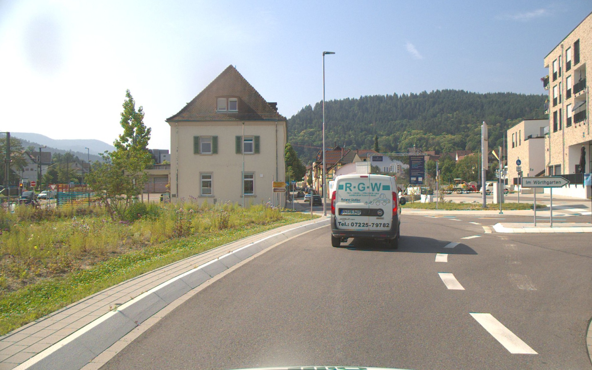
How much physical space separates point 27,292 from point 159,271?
75.6 inches

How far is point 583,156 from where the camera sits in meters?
57.4

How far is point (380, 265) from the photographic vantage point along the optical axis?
9.86 m

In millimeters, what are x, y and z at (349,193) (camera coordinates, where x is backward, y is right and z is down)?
(-12394, 1215, 282)

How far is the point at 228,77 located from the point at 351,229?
43.6 m

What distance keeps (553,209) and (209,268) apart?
28217mm

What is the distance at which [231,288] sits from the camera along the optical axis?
7.45m

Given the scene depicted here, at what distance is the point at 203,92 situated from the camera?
52053mm

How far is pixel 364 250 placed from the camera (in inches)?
482

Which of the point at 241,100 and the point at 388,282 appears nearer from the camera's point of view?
the point at 388,282

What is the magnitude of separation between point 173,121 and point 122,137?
25.6 meters

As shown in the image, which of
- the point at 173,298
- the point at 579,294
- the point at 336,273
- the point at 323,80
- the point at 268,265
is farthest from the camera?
the point at 323,80

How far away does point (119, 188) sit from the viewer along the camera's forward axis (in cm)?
1947

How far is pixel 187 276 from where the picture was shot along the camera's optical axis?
771cm

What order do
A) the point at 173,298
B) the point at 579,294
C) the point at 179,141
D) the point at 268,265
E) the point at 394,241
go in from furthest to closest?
the point at 179,141, the point at 394,241, the point at 268,265, the point at 579,294, the point at 173,298

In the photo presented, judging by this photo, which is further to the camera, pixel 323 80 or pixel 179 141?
pixel 179 141

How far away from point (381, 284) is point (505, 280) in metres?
2.31

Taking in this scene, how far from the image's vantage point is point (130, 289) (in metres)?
6.40

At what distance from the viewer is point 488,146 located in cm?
3494

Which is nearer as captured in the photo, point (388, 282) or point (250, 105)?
point (388, 282)

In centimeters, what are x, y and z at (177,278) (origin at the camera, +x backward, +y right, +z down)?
(-737, -183, 137)

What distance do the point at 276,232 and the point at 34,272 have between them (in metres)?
7.51

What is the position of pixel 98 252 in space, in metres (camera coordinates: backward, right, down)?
(-11.15, -4.54, 1.50)
